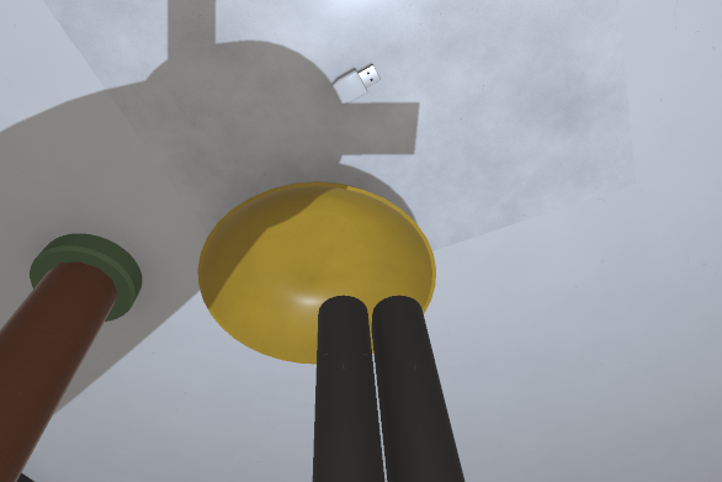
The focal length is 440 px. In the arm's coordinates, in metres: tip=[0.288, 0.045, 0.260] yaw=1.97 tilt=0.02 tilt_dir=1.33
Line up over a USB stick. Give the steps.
USB stick: at (355, 83)
Spot straight below the gripper: (340, 81)
Gap right in the picture ≈ 0.010 m
Gap up in the picture ≈ -0.002 m
Picture right, in the arm's axes = (cos(yaw), sin(yaw)) = (cos(1.97), sin(1.97)) = (-0.389, 0.921)
Picture up, in the arm's axes = (-sin(yaw), cos(yaw)) = (-0.921, -0.389)
Move = gap right × picture right + gap up × picture up = 0.010 × (-0.389, 0.921) + (-0.002) × (-0.921, -0.389) = (-0.002, 0.010) m
New position = tip + move = (0.288, 0.045) + (-0.002, 0.010) = (0.286, 0.055) m
Distance to move = √((-0.002)² + 0.010²) = 0.010 m
Lined up to begin with (within 0.02 m)? 0.010 < 0.02, so yes
